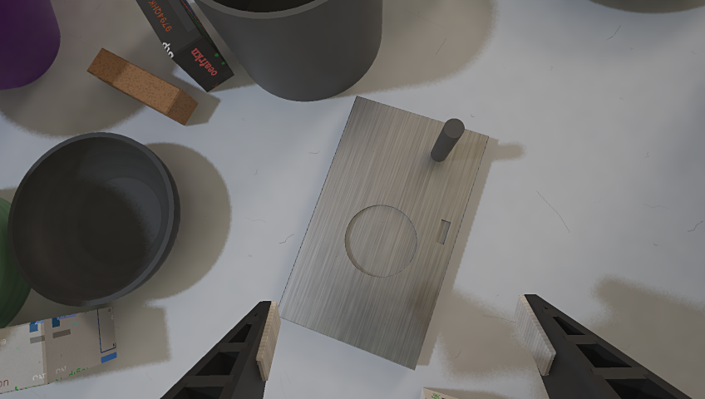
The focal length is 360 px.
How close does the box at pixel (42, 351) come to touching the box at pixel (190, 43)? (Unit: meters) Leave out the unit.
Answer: 0.138
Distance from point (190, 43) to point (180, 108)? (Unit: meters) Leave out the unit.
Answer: 0.041
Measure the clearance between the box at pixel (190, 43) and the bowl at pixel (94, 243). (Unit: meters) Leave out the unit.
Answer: 0.046
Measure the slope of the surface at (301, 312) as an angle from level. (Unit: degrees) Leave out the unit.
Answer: 0
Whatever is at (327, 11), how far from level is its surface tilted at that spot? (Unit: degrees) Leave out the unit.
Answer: 90
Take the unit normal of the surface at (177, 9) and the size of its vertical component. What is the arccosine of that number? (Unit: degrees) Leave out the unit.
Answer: 0
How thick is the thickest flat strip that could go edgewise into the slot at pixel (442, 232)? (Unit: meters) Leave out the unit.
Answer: 0.005
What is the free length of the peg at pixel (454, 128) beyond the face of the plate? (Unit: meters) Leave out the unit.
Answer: 0.041
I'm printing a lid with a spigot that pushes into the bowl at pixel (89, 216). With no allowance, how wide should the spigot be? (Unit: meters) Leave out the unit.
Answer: 0.087
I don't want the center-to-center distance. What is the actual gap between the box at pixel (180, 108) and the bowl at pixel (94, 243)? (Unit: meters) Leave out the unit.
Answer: 0.021
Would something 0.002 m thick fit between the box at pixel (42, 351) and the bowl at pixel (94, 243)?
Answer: yes
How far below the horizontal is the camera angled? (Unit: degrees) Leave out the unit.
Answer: 80
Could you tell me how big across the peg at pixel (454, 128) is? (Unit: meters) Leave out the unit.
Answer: 0.009
